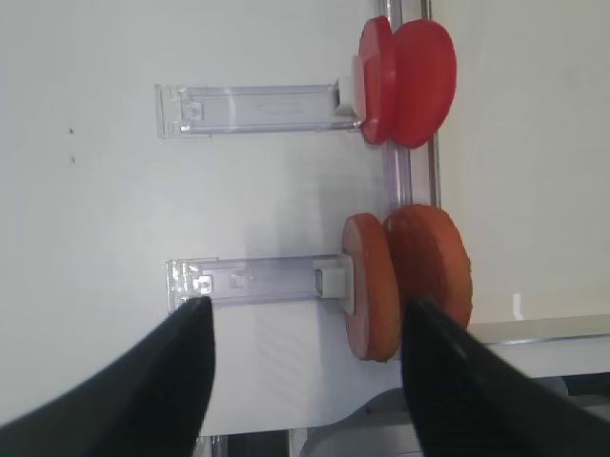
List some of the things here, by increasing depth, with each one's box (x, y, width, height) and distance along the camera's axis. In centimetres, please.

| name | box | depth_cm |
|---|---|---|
| orange round disc | [342, 213, 59, 149] | 26.2 |
| orange round disc | [384, 205, 89, 123] | 27.8 |
| red round disc | [391, 19, 66, 129] | 28.9 |
| red round disc | [358, 16, 38, 129] | 29.0 |

